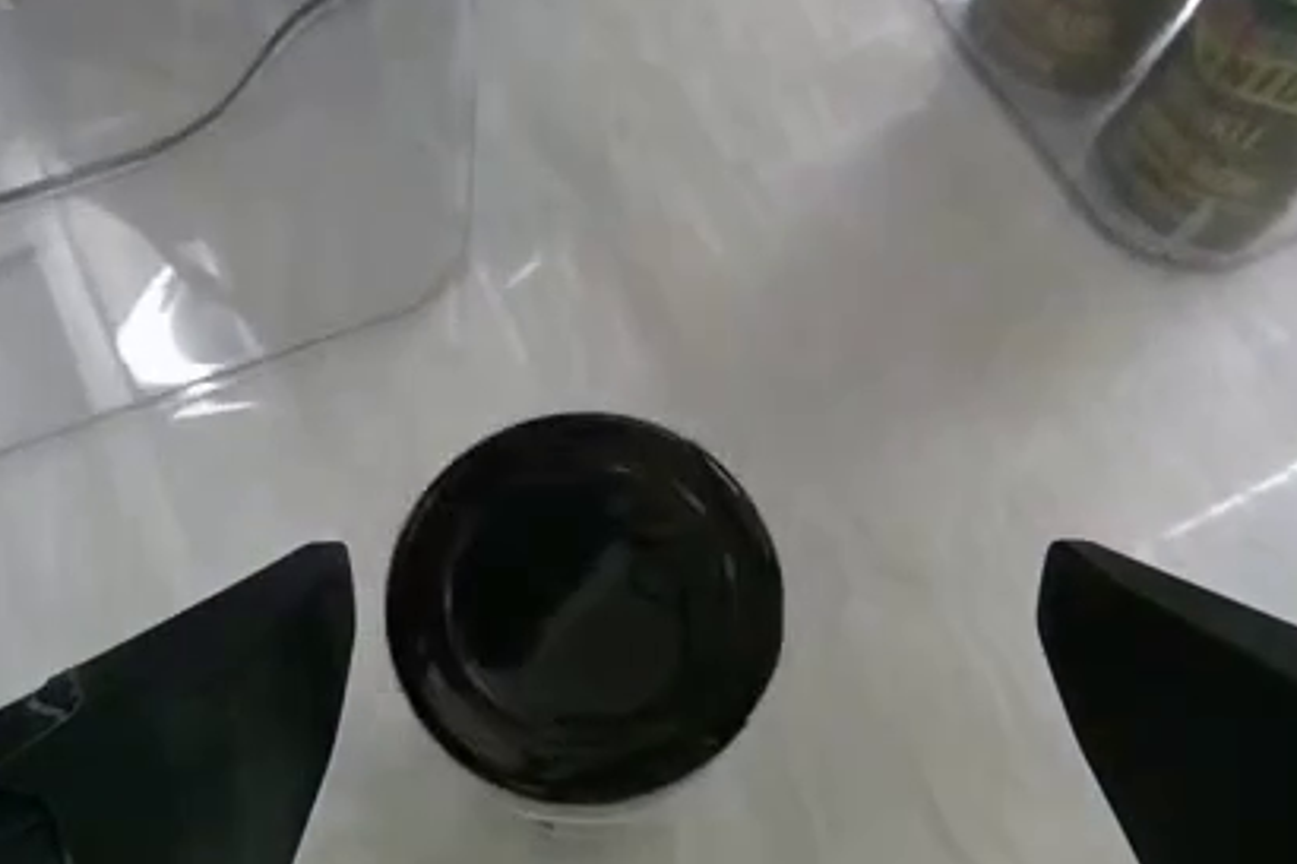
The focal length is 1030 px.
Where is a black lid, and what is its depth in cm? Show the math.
Location: (583, 618)
Opposite edges: (390, 610), (779, 610)
Apparent span = 779 − 390 = 389 px
Actual span ≈ 4.4 cm
Distance from the camera = focal length × actual span / apparent span = 1030 × 4.4 / 389 = 11.7 cm
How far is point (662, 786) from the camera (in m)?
0.113
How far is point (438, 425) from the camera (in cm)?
23.6
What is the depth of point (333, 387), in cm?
23.9
